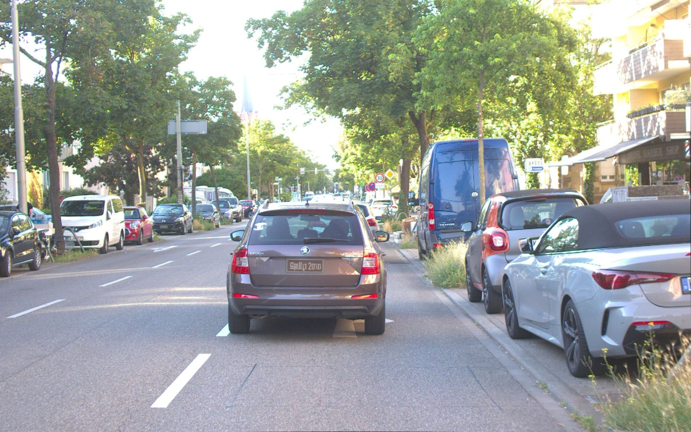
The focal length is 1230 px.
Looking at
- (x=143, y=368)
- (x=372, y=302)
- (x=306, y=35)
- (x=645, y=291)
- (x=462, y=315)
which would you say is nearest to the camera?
(x=645, y=291)

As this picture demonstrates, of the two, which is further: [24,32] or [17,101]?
[24,32]

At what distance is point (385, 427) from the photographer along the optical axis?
27.4 feet

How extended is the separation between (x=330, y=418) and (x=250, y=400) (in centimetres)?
90

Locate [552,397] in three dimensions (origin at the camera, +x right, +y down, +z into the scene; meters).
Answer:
(1.64, 1.44, 9.61)

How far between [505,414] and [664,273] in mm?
1627

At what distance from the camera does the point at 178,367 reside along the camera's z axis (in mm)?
11227

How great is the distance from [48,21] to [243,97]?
34382mm

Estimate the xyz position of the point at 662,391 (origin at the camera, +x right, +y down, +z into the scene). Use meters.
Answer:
(2.09, 1.17, 8.08)

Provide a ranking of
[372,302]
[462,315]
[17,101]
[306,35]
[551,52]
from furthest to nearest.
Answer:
[306,35], [17,101], [551,52], [462,315], [372,302]

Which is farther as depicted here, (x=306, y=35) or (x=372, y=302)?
(x=306, y=35)

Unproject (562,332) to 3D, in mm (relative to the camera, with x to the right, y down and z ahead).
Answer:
(1977, 1082, 11123)

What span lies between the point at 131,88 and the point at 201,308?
20815 mm

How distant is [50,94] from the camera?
33.2m

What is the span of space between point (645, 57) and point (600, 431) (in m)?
46.1

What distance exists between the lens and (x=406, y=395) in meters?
9.58

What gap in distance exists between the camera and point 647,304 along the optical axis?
361 inches

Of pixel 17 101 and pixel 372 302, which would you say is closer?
pixel 372 302

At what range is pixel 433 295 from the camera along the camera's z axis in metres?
19.6

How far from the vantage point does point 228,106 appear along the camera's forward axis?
66027 mm

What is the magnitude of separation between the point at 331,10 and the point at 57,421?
29266 millimetres

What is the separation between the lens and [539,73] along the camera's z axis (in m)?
21.5

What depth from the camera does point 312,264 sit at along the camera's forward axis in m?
12.4
